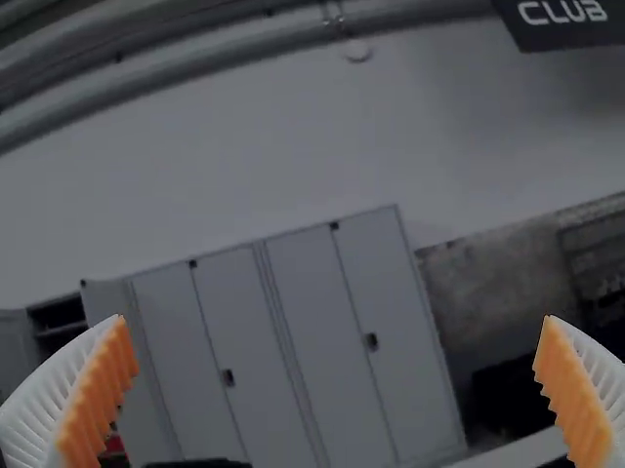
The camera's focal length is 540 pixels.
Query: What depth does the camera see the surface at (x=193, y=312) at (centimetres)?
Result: 360.6 centimetres.
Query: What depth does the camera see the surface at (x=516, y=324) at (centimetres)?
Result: 420.3 centimetres.
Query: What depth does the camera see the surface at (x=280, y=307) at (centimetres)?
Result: 362.0 centimetres.
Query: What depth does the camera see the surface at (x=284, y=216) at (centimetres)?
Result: 414.3 centimetres.
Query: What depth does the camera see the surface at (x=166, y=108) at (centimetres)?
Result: 422.3 centimetres.
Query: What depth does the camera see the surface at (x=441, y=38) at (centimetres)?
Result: 443.7 centimetres.
